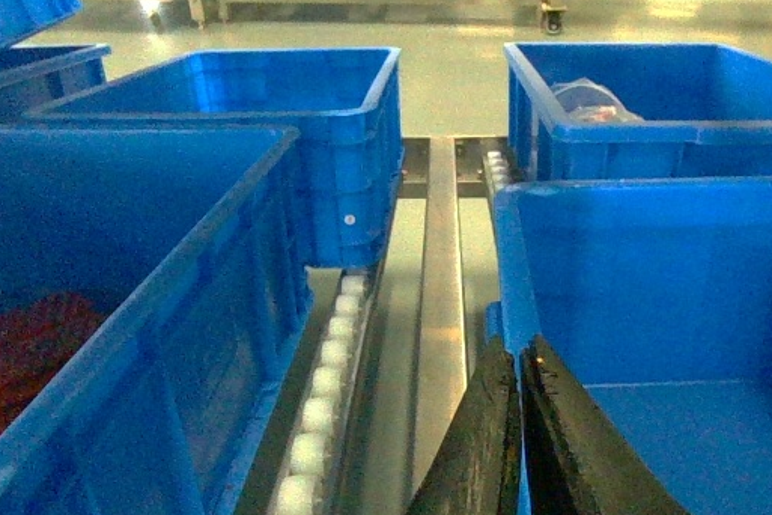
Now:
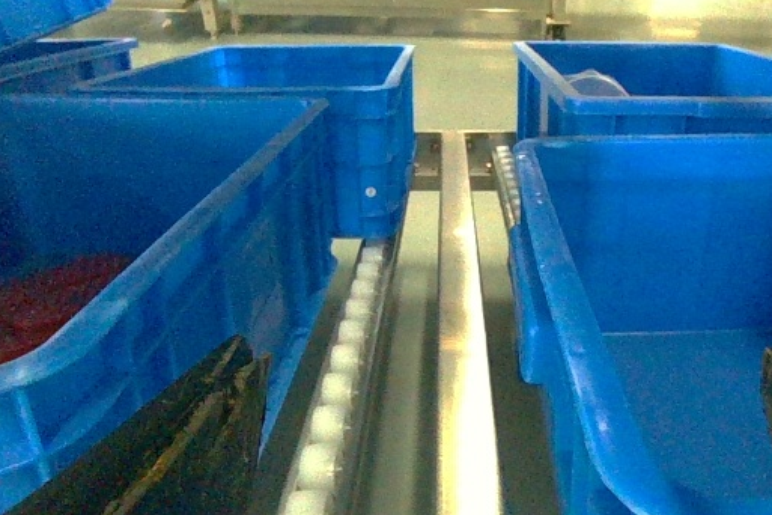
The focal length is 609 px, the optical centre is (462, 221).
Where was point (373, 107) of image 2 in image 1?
[350, 132]
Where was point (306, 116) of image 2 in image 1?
[273, 153]
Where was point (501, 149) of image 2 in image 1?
[493, 155]
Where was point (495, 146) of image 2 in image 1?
[487, 152]
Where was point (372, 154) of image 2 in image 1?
[350, 180]
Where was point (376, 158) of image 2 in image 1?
[355, 185]
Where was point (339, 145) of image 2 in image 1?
[315, 172]
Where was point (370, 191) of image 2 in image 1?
[350, 219]
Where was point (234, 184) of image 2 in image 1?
[179, 260]
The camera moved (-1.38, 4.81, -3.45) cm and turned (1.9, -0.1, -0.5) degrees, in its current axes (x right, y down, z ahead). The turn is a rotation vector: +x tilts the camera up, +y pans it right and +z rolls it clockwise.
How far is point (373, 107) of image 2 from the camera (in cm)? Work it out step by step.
Same point in image 1: (350, 132)
Lens distortion: small
Corrected for the turn = (350, 132) rotated by (-1.9, 0.1, 0.5) degrees = (352, 152)
Parallax in y = 152 - 107 = 45 px
Pixels from centre = 152 - 221 = -69 px
Depth = (focal length · move down - pixels from centre · move ahead) / parallax = (609 · 4.81 - (-69) · (-3.45)) / 45 = (2929.29 - 238.05) / 45 = 2691.24 / 45 = 59.8 cm
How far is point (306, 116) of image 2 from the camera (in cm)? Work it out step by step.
Same point in image 1: (273, 153)
Lens distortion: small
Corrected for the turn = (273, 153) rotated by (-1.9, 0.1, 0.5) degrees = (275, 172)
Parallax in y = 172 - 116 = 56 px
Pixels from centre = 172 - 221 = -49 px
Depth = (focal length · move down - pixels from centre · move ahead) / parallax = (609 · 4.81 - (-49) · (-3.45)) / 56 = (2929.29 - 169.05) / 56 = 2760.24 / 56 = 49.3 cm
